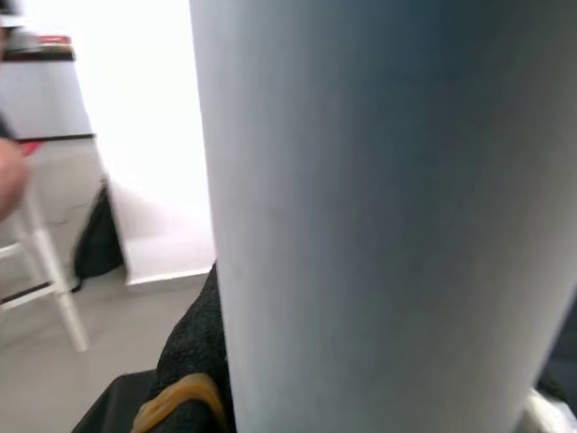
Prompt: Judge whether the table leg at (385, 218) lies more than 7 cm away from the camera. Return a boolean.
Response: False

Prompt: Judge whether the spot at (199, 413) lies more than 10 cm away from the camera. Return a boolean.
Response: False

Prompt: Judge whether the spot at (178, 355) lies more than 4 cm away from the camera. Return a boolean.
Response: True

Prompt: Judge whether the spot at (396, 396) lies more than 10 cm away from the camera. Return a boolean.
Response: False

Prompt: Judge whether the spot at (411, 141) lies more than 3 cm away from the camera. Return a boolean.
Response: True

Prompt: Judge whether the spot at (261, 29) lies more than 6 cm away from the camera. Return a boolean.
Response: False

